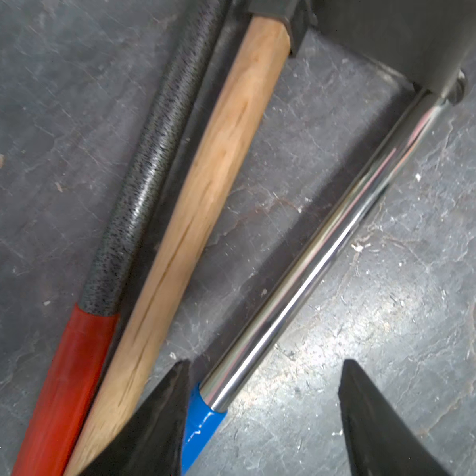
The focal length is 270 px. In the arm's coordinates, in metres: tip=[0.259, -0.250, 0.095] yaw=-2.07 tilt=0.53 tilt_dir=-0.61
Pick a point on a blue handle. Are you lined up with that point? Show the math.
Blue handle: at (204, 420)
Going straight down, the gripper lands at: (256, 327)
Gap right in the picture ≈ -0.030 m
Gap up in the picture ≈ -0.048 m
Picture right, in the arm's axes = (cos(yaw), sin(yaw)) = (cos(-2.07), sin(-2.07)) = (-0.479, -0.878)
Picture up, in the arm's axes = (-sin(yaw), cos(yaw)) = (0.878, -0.479)
Move = gap right · picture right + gap up · picture up = -0.030 · (-0.479, -0.878) + (-0.048) · (0.878, -0.479) = (-0.028, 0.049) m
Target = tip + move = (0.259, -0.250) + (-0.028, 0.049) = (0.231, -0.201) m
Length of the move = √((-0.028)² + 0.049²) = 0.056 m
Lined up (within 0.02 m)? 0.056 ≥ 0.02, so no
